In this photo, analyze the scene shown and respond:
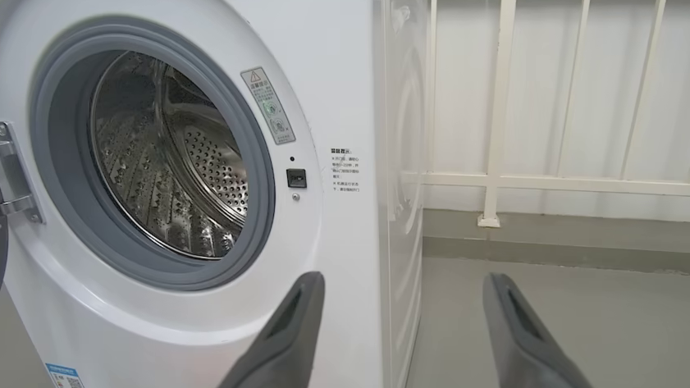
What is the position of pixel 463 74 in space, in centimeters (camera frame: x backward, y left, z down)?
(-118.0, -35.0, -35.5)

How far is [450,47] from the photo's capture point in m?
1.169

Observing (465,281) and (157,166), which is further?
(465,281)

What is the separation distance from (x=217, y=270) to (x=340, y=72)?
303 millimetres

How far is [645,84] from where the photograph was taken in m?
1.027

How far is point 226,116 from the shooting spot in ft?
1.508

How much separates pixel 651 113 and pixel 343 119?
1140mm

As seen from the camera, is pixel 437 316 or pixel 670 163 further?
pixel 670 163

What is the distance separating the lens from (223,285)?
1.800ft

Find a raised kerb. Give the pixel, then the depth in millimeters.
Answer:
[646,248], 1073 millimeters

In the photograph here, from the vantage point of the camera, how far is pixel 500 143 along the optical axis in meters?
1.129

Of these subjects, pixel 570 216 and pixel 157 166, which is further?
pixel 570 216

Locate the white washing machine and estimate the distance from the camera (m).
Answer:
(342, 47), 0.388 m

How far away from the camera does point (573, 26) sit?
3.554 feet

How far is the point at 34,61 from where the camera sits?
509mm

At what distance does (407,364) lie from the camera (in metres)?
0.722

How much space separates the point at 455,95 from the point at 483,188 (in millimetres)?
312

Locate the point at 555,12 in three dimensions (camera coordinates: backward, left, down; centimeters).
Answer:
(-108.6, -58.6, -50.9)

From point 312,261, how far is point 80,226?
0.339 meters

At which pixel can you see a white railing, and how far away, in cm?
(605, 186), 111.0 cm
